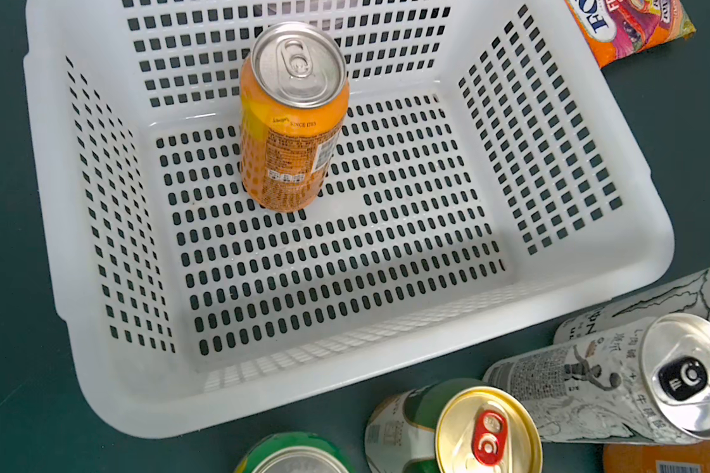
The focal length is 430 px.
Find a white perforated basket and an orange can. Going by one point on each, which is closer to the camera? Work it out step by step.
White perforated basket: at (484, 219), depth ≈ 36.4 cm
Orange can: at (294, 71), depth ≈ 23.7 cm
Comparison: 23.7 < 36.4
Closer to the camera: orange can
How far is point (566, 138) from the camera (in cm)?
30.7
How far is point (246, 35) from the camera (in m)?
0.312
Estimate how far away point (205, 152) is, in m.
0.341
